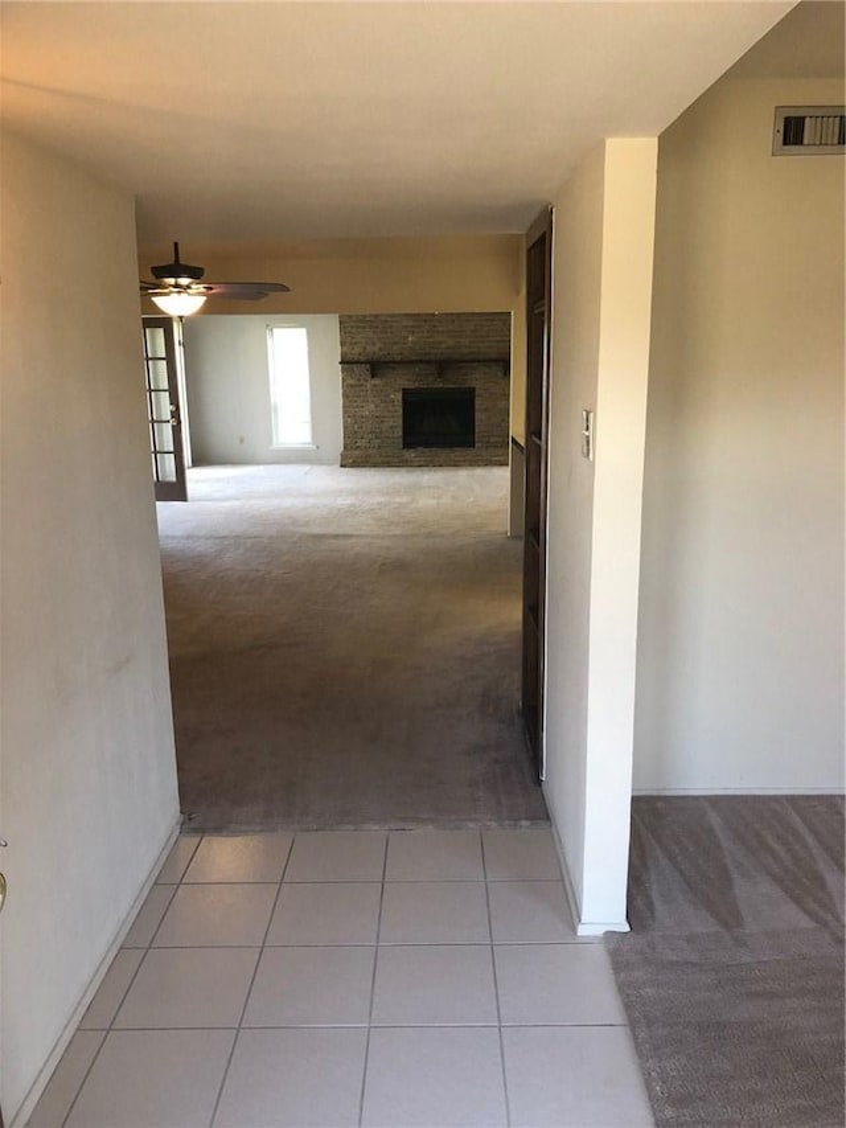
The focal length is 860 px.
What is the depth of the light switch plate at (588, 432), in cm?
221.9
